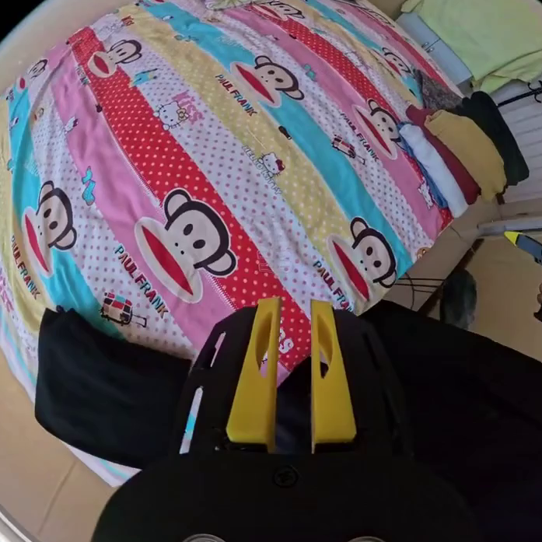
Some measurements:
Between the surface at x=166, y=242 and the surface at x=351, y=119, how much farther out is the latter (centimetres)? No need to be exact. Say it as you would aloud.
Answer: eleven centimetres
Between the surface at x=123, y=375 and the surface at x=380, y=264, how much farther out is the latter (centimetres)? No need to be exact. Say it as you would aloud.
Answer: seventeen centimetres
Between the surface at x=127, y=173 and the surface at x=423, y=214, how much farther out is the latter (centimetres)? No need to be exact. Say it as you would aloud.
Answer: fourteen centimetres
